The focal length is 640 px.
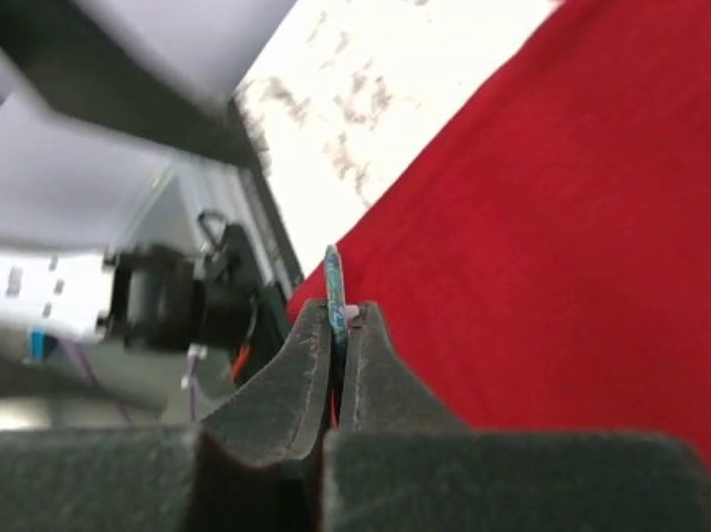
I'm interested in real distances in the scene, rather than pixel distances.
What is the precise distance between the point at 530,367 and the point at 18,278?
0.36 metres

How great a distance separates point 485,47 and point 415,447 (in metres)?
0.46

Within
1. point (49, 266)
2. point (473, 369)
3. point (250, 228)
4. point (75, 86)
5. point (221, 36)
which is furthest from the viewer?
point (221, 36)

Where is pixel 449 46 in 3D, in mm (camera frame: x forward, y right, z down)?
(480, 73, -170)

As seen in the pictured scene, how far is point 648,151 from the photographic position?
1.162 ft

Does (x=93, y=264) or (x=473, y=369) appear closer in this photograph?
(x=473, y=369)

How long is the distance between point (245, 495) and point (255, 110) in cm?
65.6

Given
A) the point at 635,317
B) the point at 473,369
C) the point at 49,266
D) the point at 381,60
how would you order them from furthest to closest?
the point at 381,60, the point at 49,266, the point at 473,369, the point at 635,317

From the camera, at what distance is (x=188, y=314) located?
0.53 m

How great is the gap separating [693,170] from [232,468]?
0.36 metres

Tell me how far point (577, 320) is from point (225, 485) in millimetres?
356

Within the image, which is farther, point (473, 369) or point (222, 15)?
point (222, 15)

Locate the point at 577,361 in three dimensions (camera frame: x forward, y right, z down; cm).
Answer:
(36.7, 12.8, 5.5)

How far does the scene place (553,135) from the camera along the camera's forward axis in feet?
1.31

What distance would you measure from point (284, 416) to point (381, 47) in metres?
0.50

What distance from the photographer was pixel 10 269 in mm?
463

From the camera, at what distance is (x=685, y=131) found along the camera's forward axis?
0.34 meters

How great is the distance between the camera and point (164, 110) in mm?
170

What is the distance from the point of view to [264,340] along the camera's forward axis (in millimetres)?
580

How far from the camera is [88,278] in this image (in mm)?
488

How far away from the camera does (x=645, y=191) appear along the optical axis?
35.3 cm

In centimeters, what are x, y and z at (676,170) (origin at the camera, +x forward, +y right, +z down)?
(34.1, 17.7, -5.3)

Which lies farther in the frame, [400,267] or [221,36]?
[221,36]
